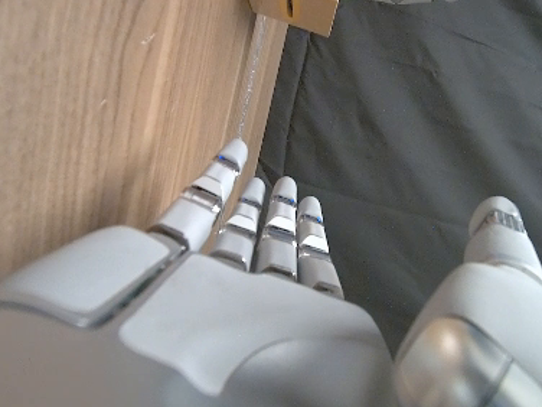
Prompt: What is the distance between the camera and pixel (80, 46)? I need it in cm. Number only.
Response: 13.1

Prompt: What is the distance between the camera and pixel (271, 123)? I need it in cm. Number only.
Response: 69.0

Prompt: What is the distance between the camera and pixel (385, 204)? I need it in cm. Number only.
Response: 69.7

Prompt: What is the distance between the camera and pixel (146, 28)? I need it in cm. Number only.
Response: 16.9

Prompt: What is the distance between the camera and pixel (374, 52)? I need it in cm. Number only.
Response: 66.3

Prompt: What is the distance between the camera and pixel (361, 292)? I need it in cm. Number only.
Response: 72.9

